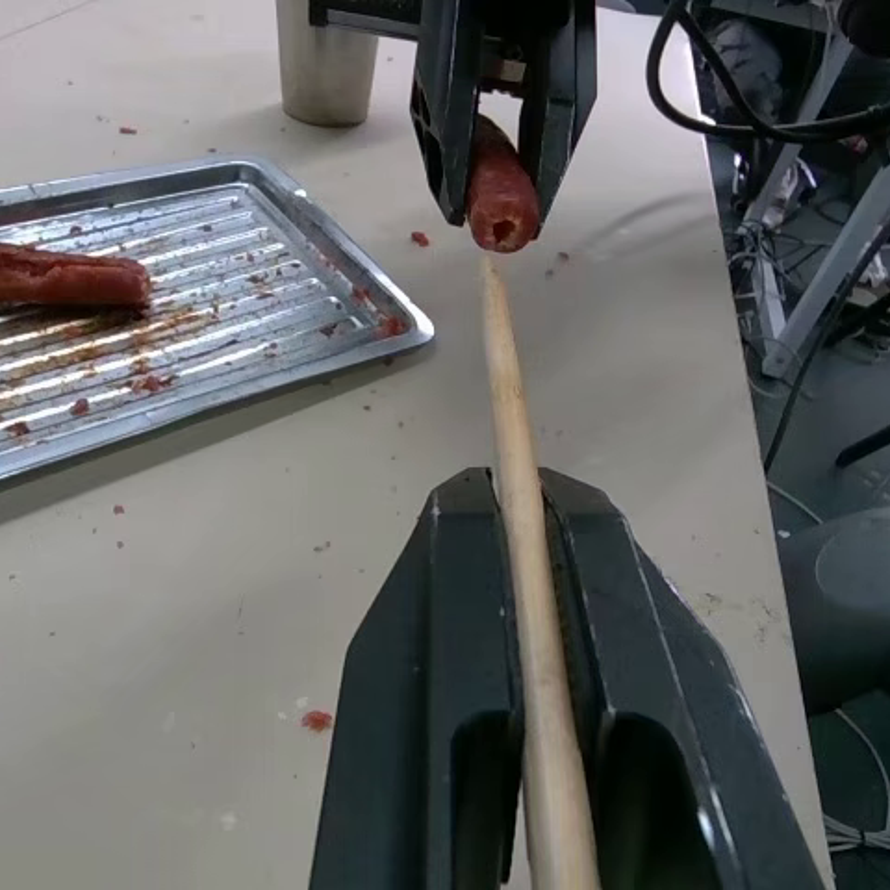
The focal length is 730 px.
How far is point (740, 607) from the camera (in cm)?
20.6
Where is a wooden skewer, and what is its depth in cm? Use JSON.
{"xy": [560, 844], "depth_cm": 5.8}
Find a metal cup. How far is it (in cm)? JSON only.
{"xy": [327, 63], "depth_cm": 37.1}
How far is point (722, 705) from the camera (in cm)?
6.1
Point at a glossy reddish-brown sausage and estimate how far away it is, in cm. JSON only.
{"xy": [503, 199], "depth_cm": 16.2}
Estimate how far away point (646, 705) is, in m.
0.06
